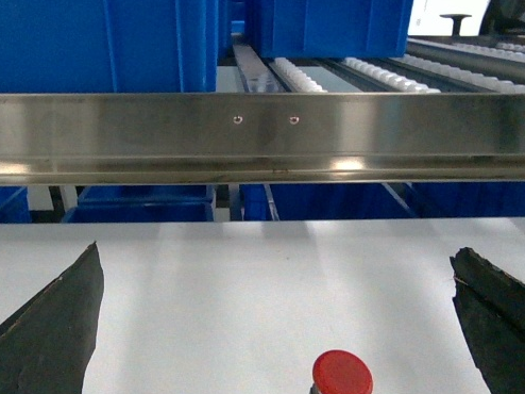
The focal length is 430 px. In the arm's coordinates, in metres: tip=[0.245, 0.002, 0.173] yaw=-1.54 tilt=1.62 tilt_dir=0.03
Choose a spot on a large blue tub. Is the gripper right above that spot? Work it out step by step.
Large blue tub: pixel (56, 3)
Spot straight below the gripper: below the picture
Gap right in the picture ≈ -0.171 m
Gap up in the picture ≈ 0.341 m
Picture right, in the arm's axes = (cos(yaw), sin(yaw)) = (cos(-1.54), sin(-1.54)) = (0.031, -1.000)
Picture up, in the arm's axes = (-sin(yaw), cos(yaw)) = (1.000, 0.031)
Move = gap right * picture right + gap up * picture up = -0.171 * (0.031, -1.000) + 0.341 * (1.000, 0.031) = (0.336, 0.182) m
Target = tip + move = (0.245, 0.002) + (0.336, 0.182) = (0.581, 0.184) m
Length of the move = sqrt(0.336^2 + 0.182^2) = 0.382 m
Lined up (within 0.02 m)? 0.382 >= 0.02, so no
